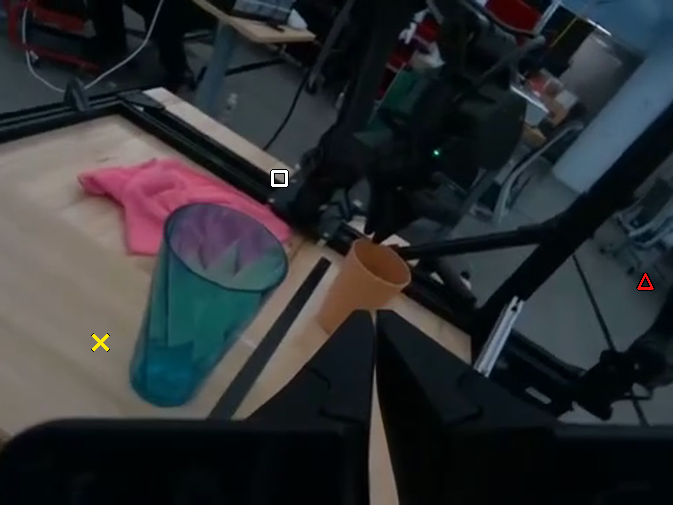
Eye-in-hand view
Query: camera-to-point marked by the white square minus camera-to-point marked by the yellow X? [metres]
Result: approximately 0.49 m
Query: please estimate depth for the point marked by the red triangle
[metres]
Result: approximately 5.14 m
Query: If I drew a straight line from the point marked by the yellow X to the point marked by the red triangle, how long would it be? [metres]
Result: approximately 6.03 m
